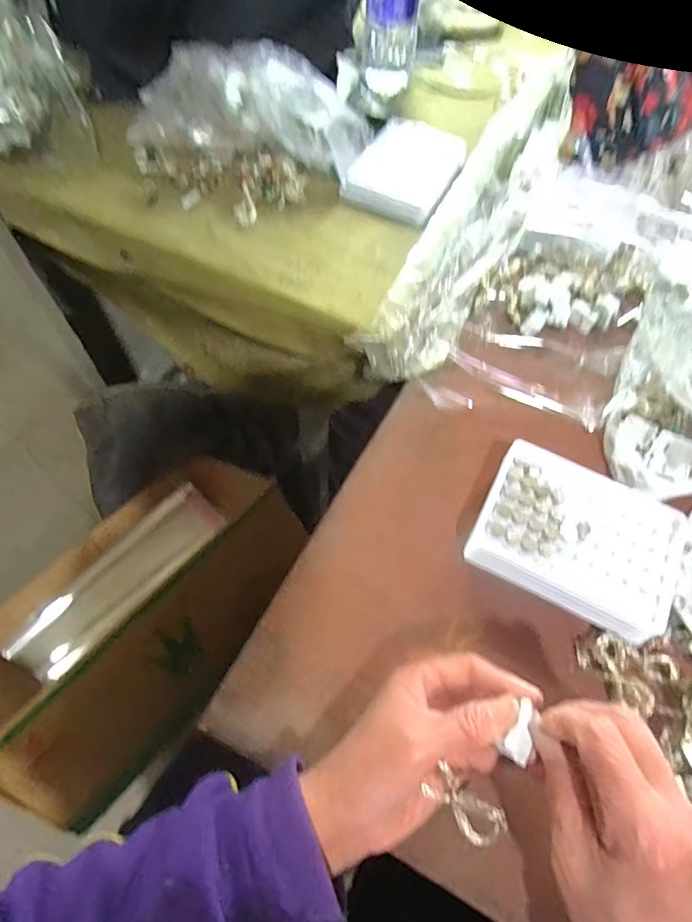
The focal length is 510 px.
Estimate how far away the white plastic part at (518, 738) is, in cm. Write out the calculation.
Edges: (531, 701), (504, 758)
True span ≈ 3.2 cm
Span in the image = √((531 − 504)² + (758 − 701)²) = 63 px
Distance = focal length × true span / span in the image = 510 × 3.2 / 63 = 25.9 cm
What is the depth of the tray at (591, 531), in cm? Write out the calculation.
Edges: (485, 498), (676, 593)
True span ≈ 15.3 cm
Span in the image = √((676 − 485)² + (593 − 498)²) = 213 px
Distance = focal length × true span / span in the image = 510 × 15.3 / 213 = 36.6 cm
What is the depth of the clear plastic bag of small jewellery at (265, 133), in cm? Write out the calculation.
Edges: (128, 133), (373, 133)
True span ≈ 24.9 cm
Span in the image = 373 − 128 = 245 px
Distance = focal length × true span / span in the image = 510 × 24.9 / 245 = 51.8 cm
